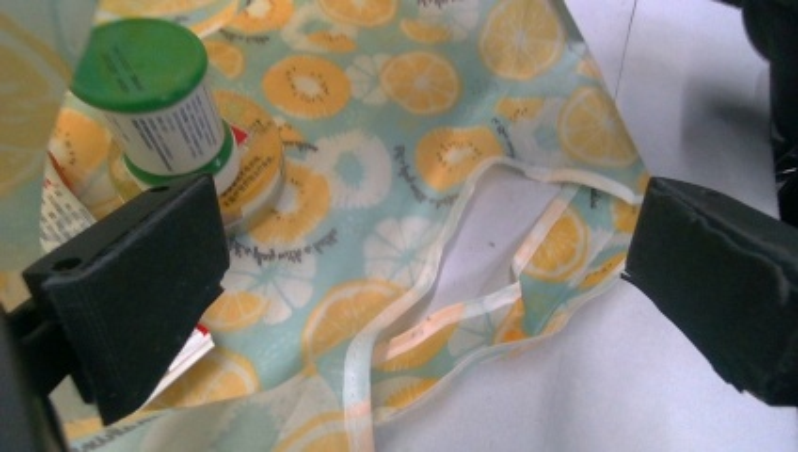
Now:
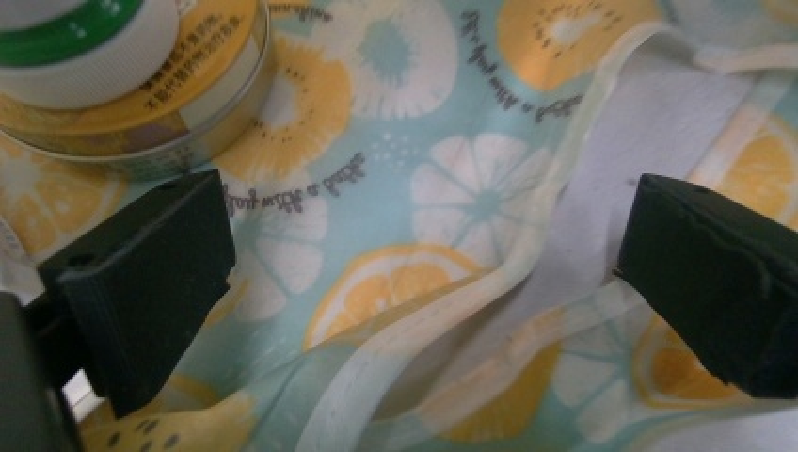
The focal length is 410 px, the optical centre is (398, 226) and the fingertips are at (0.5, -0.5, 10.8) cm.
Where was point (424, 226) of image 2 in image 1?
[371, 270]
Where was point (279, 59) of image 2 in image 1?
[287, 173]
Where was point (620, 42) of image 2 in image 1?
[478, 166]
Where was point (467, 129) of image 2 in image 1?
[396, 214]
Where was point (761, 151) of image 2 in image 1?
[563, 225]
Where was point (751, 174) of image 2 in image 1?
[558, 237]
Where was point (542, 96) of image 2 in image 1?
[440, 194]
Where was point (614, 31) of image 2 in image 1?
[476, 159]
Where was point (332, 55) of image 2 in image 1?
[318, 171]
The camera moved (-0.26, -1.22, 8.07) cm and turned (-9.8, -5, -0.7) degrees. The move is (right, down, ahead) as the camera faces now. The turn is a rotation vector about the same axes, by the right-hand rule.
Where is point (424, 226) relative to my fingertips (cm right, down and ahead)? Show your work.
Same point in image 1: (371, 270)
Lens distortion: small
With the camera's turn undone = (371, 270) rotated by (9.8, 5, 0.7) degrees = (407, 199)
Parallax in y = 199 - 226 = -27 px
Pixels from centre = 199 - 226 = -27 px
Depth = (focal length * move down - pixels from centre * move ahead) / parallax = (410 * (-1.22) - (-27) * 8.07) / (-27) = (-500.2 - (-217.89)) / (-27) = -282.31 / (-27) = 10.5 cm
Right of the camera = (x - centre x) * depth / focal length = (424 - 398) * 10.5 / 410 = 0.7 cm
Down from the camera = (y - centre y) * depth / focal length = (226 - 226) * 10.5 / 410 = 0.0 cm
From the fingertips = (right, down, depth) - fingertips = (0.7, 0.0, 10.5) - (0.5, -0.5, 10.8) = (0.2, 0.5, -0.3) cm
Would the fingertips close on that exact spot? yes
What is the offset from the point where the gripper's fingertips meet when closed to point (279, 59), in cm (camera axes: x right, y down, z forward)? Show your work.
Same point in image 1: (287, 173)
Lens distortion: small
With the camera's turn undone = (287, 173) rotated by (9.8, 5, 0.7) degrees = (322, 100)
Parallax in x = 322 - 279 = 43 px
Pixels from centre = 322 - 398 = -76 px
Depth = (focal length * move right - pixels from centre * move ahead) / parallax = (410 * (-0.26) - (-76) * 8.07) / 43 = (-106.6 - (-613.32)) / 43 = 506.72 / 43 = 11.8 cm
Right of the camera = (x - centre x) * depth / focal length = (279 - 398) * 11.8 / 410 = -3.4 cm
Down from the camera = (y - centre y) * depth / focal length = (59 - 226) * 11.8 / 410 = -4.8 cm
From the fingertips = (right, down, depth) - fingertips = (-3.4, -4.8, 11.8) - (0.5, -0.5, 10.8) = (-3.9, -4.3, 1.0) cm
Would the fingertips close on that exact spot? no
